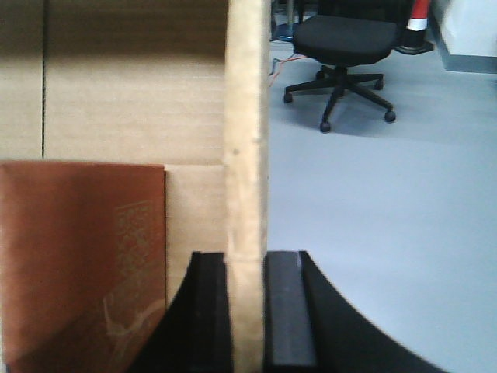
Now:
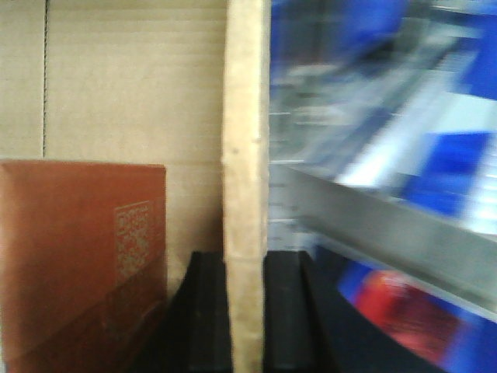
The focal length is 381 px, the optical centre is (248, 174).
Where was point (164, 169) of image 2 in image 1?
[163, 168]
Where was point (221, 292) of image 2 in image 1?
on the gripper
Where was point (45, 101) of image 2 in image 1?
[46, 101]
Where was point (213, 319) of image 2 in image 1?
on the gripper
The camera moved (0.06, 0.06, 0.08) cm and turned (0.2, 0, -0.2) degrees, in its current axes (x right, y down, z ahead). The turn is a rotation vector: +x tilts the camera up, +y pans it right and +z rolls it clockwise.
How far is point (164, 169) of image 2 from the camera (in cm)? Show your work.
Same point in image 1: (163, 168)
Lens distortion: small
Without the rotation = (163, 168) rotated by (-0.2, 0, 0.2) degrees = (163, 169)
Parallax in x = 163 − 164 = -1 px, too small to triangulate
Depth ≈ 25.3 cm
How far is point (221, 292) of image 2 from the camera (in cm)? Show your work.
Same point in image 1: it moves with the camera, so can't triangulate
Depth ≈ 9.0 cm
